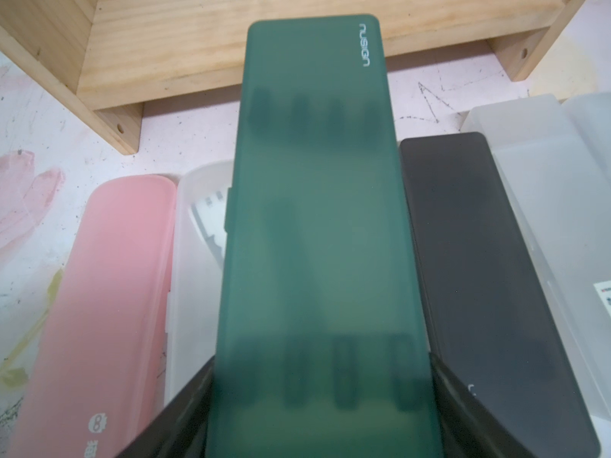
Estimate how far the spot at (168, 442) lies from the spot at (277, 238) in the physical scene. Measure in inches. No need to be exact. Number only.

2

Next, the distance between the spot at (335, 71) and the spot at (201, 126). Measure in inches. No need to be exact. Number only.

7

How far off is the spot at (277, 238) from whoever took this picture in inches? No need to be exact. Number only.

4

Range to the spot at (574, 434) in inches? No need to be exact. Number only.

5

